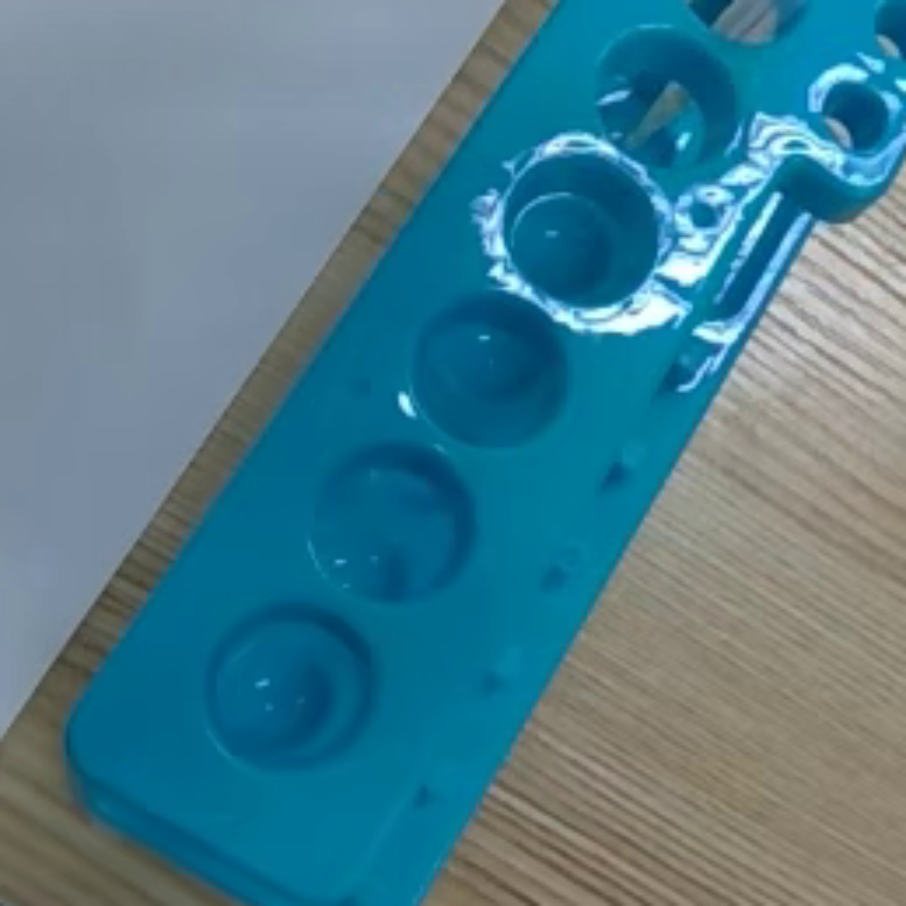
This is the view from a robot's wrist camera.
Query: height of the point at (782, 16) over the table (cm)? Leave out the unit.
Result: 7.1
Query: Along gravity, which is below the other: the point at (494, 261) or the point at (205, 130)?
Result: point at (205, 130)
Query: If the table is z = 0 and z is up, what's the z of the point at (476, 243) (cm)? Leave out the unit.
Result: 6.9
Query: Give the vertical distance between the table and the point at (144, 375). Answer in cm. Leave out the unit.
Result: 0.0
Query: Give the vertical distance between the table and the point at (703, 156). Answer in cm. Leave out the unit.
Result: 6.9
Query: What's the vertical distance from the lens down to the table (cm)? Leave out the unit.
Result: 23.0
